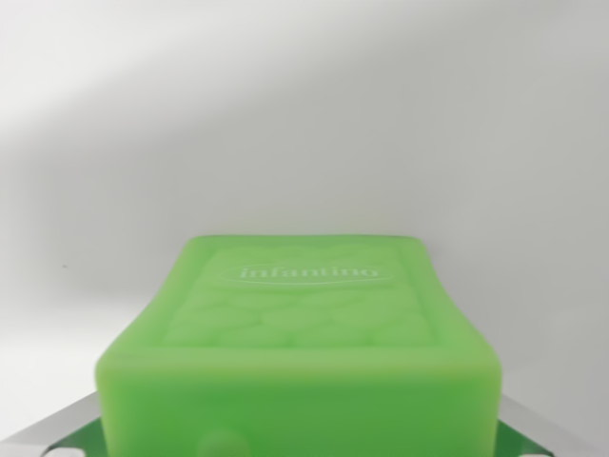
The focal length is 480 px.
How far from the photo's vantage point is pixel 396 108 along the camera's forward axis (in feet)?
0.334

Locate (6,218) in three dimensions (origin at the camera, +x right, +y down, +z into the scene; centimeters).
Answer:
(-7.0, -0.3, 11.1)

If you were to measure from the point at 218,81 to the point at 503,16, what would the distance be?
0.193 ft

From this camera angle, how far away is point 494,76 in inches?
3.92

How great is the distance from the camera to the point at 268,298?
80 millimetres

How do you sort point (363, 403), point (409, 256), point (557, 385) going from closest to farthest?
1. point (363, 403)
2. point (409, 256)
3. point (557, 385)

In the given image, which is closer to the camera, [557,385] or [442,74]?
[442,74]

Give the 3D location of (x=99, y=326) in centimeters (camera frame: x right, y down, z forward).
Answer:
(-5.2, 2.3, 11.9)

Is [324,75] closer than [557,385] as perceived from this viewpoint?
Yes

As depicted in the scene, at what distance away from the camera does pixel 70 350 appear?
0.397 ft

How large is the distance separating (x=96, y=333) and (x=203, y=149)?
5.4 cm

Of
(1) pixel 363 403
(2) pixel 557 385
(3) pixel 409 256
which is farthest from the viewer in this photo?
(2) pixel 557 385

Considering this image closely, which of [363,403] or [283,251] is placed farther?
[283,251]

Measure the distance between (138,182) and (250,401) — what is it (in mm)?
63

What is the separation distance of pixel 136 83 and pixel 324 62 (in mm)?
39

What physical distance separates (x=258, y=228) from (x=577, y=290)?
76 millimetres

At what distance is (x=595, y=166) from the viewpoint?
105 millimetres

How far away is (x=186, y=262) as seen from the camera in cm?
9.2

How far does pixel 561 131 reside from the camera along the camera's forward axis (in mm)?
103

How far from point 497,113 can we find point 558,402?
7.5 cm

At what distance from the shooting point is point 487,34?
0.320 feet

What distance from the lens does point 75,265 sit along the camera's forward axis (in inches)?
4.49

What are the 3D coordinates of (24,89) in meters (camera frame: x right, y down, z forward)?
(-0.061, -0.030, 0.102)
